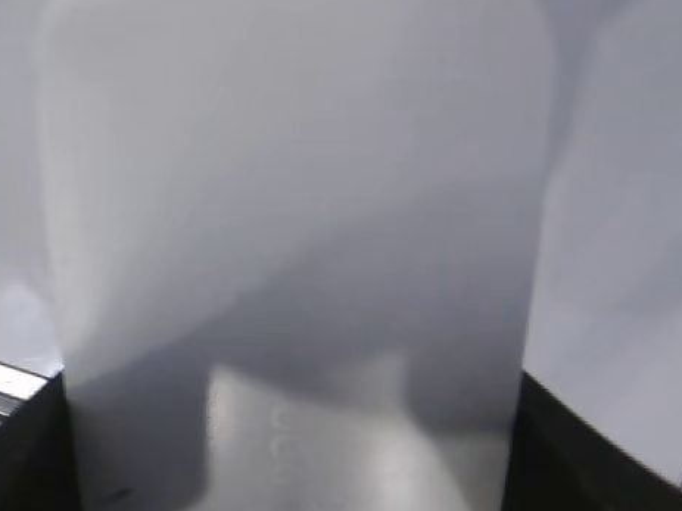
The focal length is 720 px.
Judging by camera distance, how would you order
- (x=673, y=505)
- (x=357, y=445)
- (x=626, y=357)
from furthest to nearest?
1. (x=626, y=357)
2. (x=357, y=445)
3. (x=673, y=505)

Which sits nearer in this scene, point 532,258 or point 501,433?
point 501,433

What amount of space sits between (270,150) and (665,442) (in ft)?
0.703

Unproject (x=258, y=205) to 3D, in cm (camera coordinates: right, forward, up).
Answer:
(-1.0, 8.7, 0.6)

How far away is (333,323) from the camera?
0.092m

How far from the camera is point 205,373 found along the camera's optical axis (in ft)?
0.309

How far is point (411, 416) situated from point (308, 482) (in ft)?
0.057

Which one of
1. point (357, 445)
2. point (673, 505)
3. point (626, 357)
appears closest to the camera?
point (673, 505)

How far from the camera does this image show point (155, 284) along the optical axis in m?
0.090

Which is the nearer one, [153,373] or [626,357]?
[153,373]

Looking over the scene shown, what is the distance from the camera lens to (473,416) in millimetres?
99

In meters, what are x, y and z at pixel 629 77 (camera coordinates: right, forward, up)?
(0.079, 0.206, 0.049)

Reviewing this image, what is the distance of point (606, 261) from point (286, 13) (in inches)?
6.71

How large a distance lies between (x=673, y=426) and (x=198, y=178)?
8.48 inches

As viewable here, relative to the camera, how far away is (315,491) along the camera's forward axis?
0.101 metres

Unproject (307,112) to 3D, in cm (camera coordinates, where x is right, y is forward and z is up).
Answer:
(-0.4, 8.4, 1.7)

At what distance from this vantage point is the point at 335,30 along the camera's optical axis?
0.082 metres

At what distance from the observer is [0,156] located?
205mm

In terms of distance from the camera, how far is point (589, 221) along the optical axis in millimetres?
221

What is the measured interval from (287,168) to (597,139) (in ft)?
0.496

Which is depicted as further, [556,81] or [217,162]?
[556,81]

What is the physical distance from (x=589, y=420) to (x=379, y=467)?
0.167 meters

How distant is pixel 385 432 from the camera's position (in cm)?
9.8
